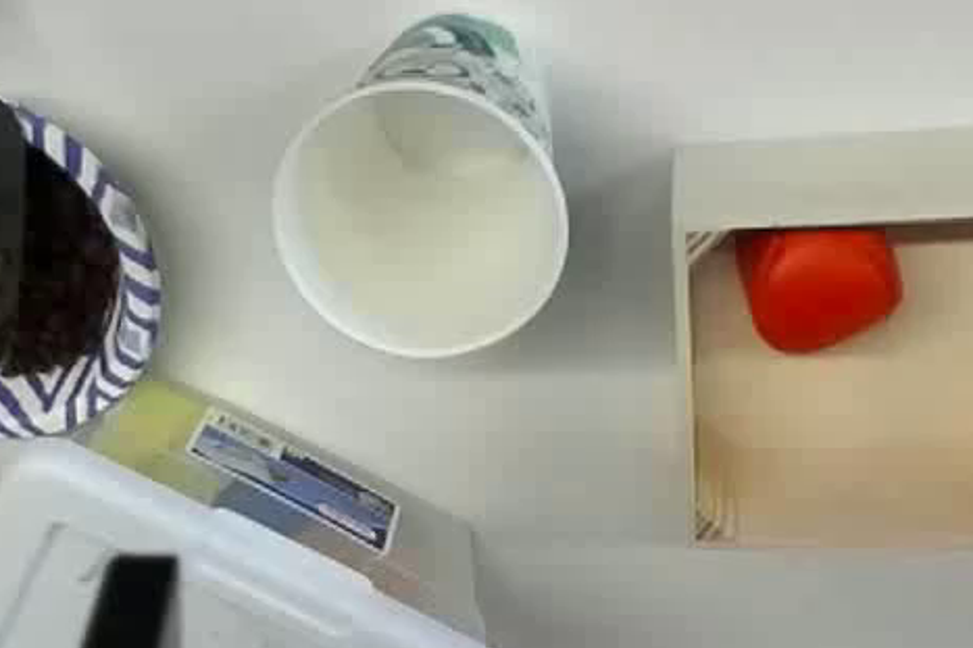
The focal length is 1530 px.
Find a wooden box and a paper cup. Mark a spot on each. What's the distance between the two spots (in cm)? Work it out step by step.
Wooden box: pixel (901, 438), depth: about 57.4 cm
Paper cup: pixel (419, 194), depth: about 53.5 cm
Gap in the image plane: about 20.3 cm
Depth gap = 57.4 - 53.5 = 3.9 cm
Total distance = sqrt(gap in the image plane^2 + depth gap^2) = sqrt(20.3^2 + 3.9^2) = 20.7 cm
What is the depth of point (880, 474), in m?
0.572
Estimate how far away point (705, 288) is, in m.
0.550
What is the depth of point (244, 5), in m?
0.544
